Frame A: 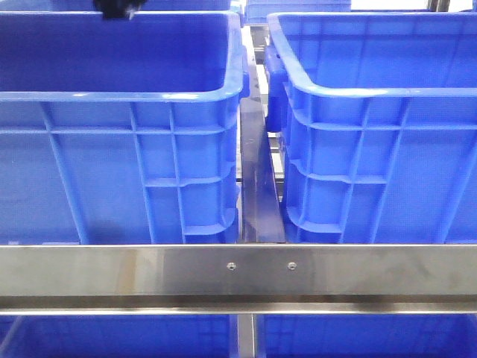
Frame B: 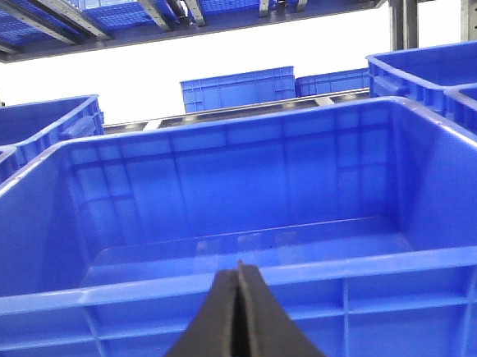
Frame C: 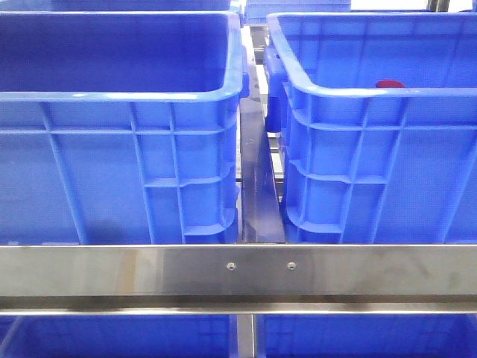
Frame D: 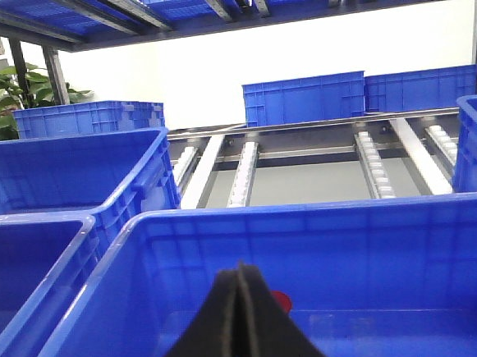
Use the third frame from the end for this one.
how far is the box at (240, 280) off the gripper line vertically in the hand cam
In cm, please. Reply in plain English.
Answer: Measured in the wrist cam image, the box at (240, 280)'s vertical distance from the end effector's aim line is 1.2 cm up.
